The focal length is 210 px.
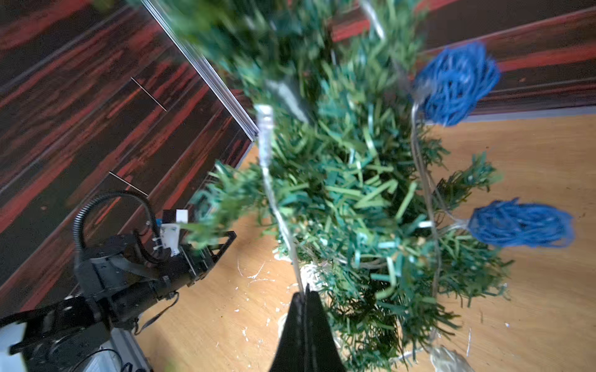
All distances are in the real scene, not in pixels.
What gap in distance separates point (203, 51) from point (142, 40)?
0.785 meters

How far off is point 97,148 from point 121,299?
0.440 meters

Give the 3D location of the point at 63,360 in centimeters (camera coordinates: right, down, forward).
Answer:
(-31.0, 21.4, 27.2)

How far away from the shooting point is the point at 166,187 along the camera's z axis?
69.2 cm

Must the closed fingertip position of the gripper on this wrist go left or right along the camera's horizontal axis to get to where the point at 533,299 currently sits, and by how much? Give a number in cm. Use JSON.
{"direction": "right", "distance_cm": 29.7}

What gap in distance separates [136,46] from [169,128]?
0.220 m

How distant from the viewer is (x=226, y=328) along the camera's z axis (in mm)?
445

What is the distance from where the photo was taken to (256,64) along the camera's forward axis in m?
0.074

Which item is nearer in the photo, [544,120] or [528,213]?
[528,213]

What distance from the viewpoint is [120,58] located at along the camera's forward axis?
575 millimetres

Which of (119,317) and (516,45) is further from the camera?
(516,45)

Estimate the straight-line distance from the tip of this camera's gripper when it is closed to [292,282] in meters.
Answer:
0.366

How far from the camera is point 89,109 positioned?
0.536 metres

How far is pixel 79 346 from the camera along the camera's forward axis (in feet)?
0.920

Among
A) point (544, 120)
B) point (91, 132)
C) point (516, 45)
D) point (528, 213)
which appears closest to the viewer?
point (528, 213)

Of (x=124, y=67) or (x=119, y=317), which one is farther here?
(x=124, y=67)

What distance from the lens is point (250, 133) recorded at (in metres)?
0.914

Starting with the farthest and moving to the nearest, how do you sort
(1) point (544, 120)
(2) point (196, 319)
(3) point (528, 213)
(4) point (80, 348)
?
(2) point (196, 319)
(1) point (544, 120)
(4) point (80, 348)
(3) point (528, 213)

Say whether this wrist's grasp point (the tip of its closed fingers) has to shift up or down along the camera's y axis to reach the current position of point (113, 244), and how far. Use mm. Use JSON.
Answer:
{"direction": "down", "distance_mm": 32}

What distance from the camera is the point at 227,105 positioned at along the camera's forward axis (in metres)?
0.831

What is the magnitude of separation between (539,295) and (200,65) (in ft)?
3.151

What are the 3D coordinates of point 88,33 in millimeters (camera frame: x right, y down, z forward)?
(-536, -353, 524)

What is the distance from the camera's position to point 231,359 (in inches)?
15.85

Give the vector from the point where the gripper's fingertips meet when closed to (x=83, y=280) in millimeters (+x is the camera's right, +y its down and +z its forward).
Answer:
(-303, 74, 194)

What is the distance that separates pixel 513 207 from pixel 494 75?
2.16 inches

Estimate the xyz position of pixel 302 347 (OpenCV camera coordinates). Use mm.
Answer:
(0, 48, 66)

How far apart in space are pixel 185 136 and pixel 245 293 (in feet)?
1.773
